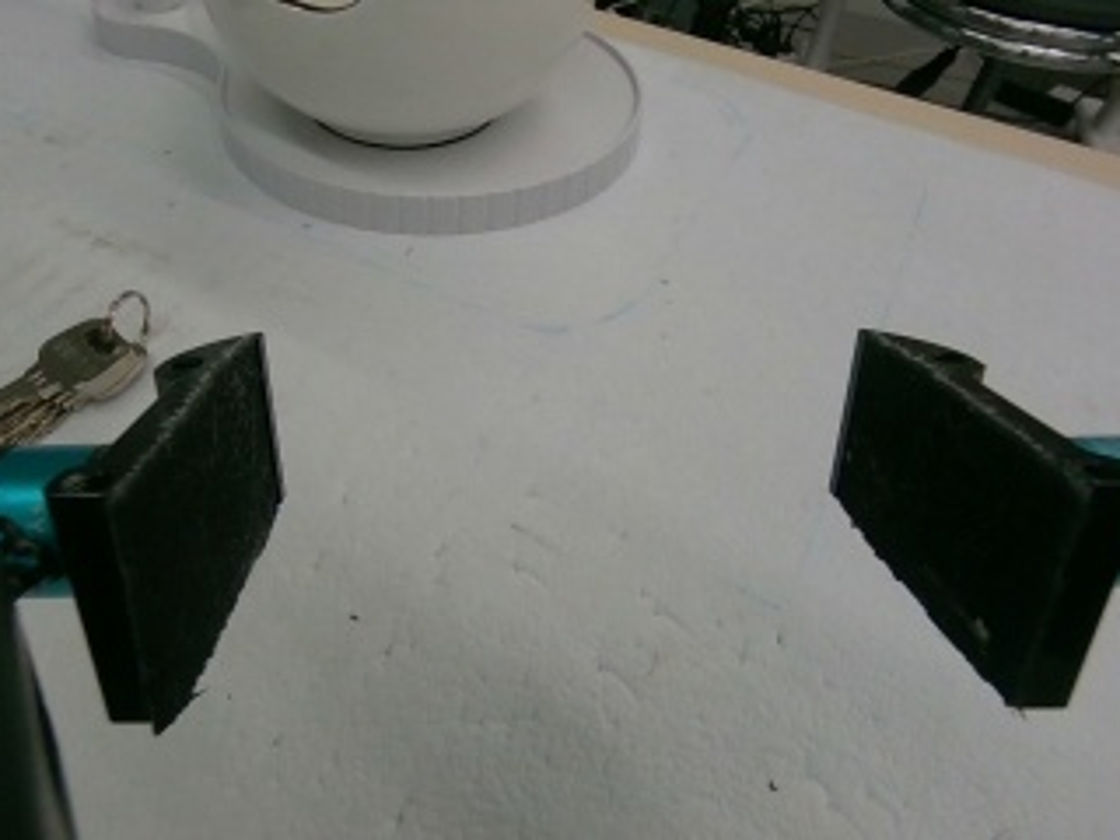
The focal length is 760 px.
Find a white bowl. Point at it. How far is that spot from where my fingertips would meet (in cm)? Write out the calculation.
Where the fingertips would meet: pixel (556, 463), depth: about 11.2 cm
White bowl: pixel (400, 71), depth: about 22.7 cm
Forward = object depth - fingertip depth = 22.7 - 11.2 = 11.5 cm
Right of the fingertips: about -3.7 cm
Down from the fingertips: about -11.0 cm
Distance = sqrt(forward^2 + right^2 + down^2) = sqrt(11.5^2 + (-3.7)^2 + (-11.0)^2) = 16.3 cm
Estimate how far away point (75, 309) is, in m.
0.230
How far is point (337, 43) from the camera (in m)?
0.219
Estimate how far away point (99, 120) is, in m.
0.300
